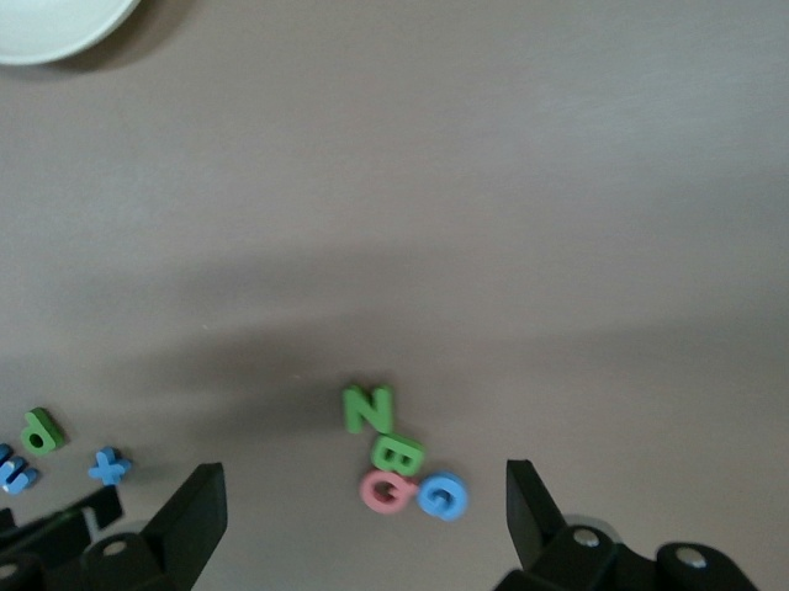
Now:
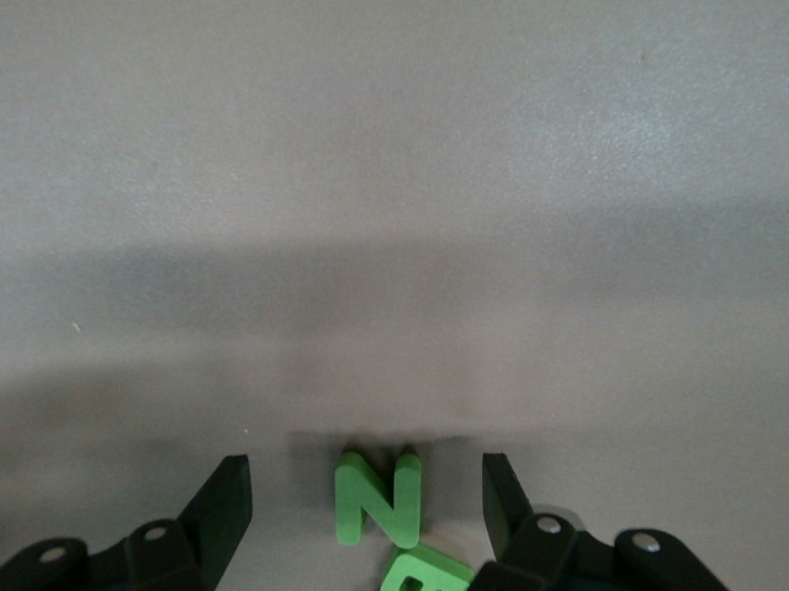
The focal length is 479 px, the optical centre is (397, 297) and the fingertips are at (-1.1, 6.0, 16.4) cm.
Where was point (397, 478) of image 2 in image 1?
[377, 394]
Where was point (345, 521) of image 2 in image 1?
[351, 420]
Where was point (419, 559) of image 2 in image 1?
[393, 439]
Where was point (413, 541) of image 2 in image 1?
[389, 429]
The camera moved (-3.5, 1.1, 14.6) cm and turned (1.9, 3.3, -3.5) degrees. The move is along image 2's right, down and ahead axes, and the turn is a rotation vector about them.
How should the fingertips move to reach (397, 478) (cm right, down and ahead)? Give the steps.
In image 1: (377, 394)
Lens distortion: small
Corrected for the turn = (377, 394) rotated by (-1.9, -3.3, 3.5) degrees = (343, 409)
Parallax in y = 409 - 478 = -69 px
Pixels from centre = 409 - 297 = 112 px
Depth = (focal length * move down - pixels from centre * move ahead) / parallax = (479 * 1.1 - 112 * 14.6) / (-69) = (526.9 - 1635.2) / (-69) = -1108.3 / (-69) = 16.1 cm
Right of the camera = (x - centre x) * depth / focal length = (397 - 397) * 16.1 / 479 = 0.0 cm
Down from the camera = (y - centre y) * depth / focal length = (478 - 297) * 16.1 / 479 = 6.1 cm
Offset = (right, down, depth) - fingertips = (0.0, 6.1, 16.1) - (-1.1, 6.0, 16.4) = (1.1, 0.1, -0.3) cm
If I closed now, would that point be between the fingertips? yes
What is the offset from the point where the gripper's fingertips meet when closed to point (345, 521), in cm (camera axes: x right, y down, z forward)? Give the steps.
In image 1: (351, 420)
Lens distortion: small
Corrected for the turn = (351, 420) rotated by (-1.9, -3.3, 3.5) degrees = (314, 434)
Parallax in y = 434 - 521 = -87 px
Pixels from centre = 434 - 297 = 137 px
Depth = (focal length * move down - pixels from centre * move ahead) / parallax = (479 * 1.1 - 137 * 14.6) / (-87) = (526.9 - 2000.2) / (-87) = -1473.3 / (-87) = 16.9 cm
Right of the camera = (x - centre x) * depth / focal length = (345 - 397) * 16.9 / 479 = -1.8 cm
Down from the camera = (y - centre y) * depth / focal length = (521 - 297) * 16.9 / 479 = 7.9 cm
Offset = (right, down, depth) - fingertips = (-1.8, 7.9, 16.9) - (-1.1, 6.0, 16.4) = (-0.7, 1.9, 0.5) cm
If I closed now, would that point be between the fingertips? no
